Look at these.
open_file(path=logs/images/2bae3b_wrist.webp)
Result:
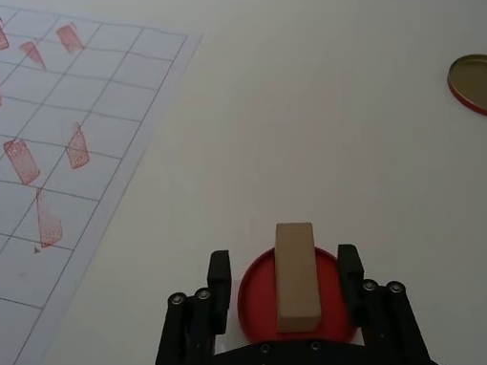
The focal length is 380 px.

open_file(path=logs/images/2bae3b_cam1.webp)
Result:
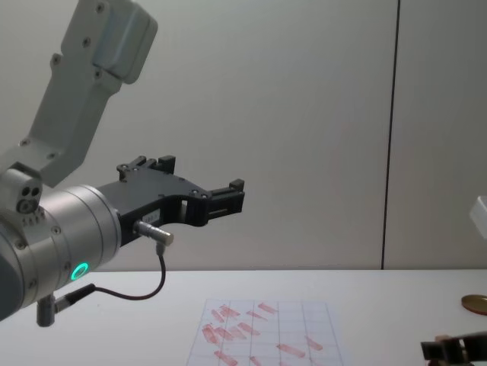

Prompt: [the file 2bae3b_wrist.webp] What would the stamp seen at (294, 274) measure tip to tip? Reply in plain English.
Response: I make the stamp seen at (294, 274) about 4.8 cm.

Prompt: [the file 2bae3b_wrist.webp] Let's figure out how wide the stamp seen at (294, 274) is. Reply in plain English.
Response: Around 1.9 cm across.

